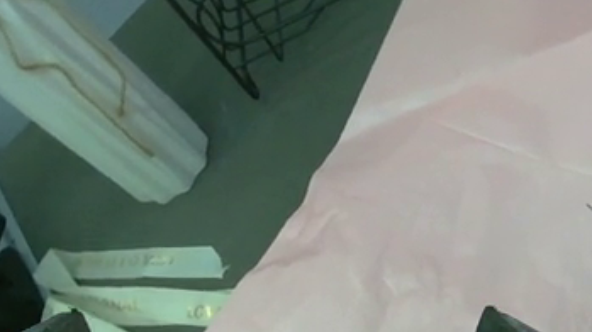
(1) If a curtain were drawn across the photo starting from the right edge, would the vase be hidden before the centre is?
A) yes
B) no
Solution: B
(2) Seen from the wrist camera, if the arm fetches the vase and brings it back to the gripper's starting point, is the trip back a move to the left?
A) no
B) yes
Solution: A
